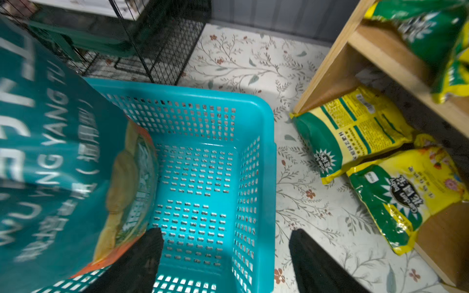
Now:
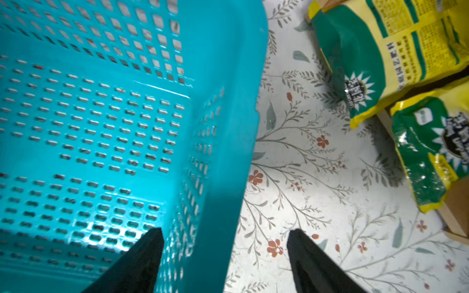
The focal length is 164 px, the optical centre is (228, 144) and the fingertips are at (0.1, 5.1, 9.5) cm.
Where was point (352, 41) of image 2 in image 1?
[316, 131]
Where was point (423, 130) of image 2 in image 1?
[374, 186]
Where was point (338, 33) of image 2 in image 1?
[308, 127]
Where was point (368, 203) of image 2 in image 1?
[356, 247]
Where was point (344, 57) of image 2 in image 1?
[313, 140]
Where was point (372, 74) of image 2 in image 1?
[332, 150]
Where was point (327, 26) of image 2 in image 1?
[300, 123]
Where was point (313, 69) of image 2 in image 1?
[298, 145]
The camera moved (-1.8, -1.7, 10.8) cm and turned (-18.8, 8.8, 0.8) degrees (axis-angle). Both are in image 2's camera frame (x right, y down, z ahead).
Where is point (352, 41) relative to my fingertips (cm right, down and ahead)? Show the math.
Match in image 1: (316, 131)
Lens distortion: small
Corrected for the turn = (316, 131) rotated by (18.8, -8.8, -0.8) degrees = (291, 75)
Disparity in x = 291 - 352 = -61 px
Pixels from centre = 291 - 228 = 63 px
Depth = (focal length * move right - pixels from centre * move ahead) / disparity = (164 * (-1.8) - 63 * 10.8) / (-61) = (-295.2 - 680.4) / (-61) = -975.6 / (-61) = 16.0 cm
Right of the camera ≈ 12.1 cm
Down from the camera ≈ -9.4 cm
From the fingertips = (right, down, depth) - fingertips = (12.1, -9.4, 16.0) - (0.1, 5.1, 9.5) = (12.0, -14.5, 6.5) cm
Between the fingers? no
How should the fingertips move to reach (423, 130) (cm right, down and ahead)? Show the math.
Match in image 1: (374, 186)
Lens distortion: small
Corrected for the turn = (374, 186) rotated by (18.8, -8.8, -0.8) degrees = (331, 128)
Disparity in x = 331 - 423 = -92 px
Pixels from centre = 331 - 228 = 103 px
Depth = (focal length * move right - pixels from centre * move ahead) / disparity = (164 * (-1.8) - 103 * 10.8) / (-92) = (-295.2 - 1112.4) / (-92) = -1407.6 / (-92) = 15.3 cm
Right of the camera = (x - centre x) * depth / focal length = (423 - 228) * 15.3 / 164 = 18.2 cm
Down from the camera = (y - centre y) * depth / focal length = (130 - 144) * 15.3 / 164 = -1.3 cm
From the fingertips = (right, down, depth) - fingertips = (18.2, -1.3, 15.3) - (0.1, 5.1, 9.5) = (18.1, -6.4, 5.8) cm
Between the fingers? no
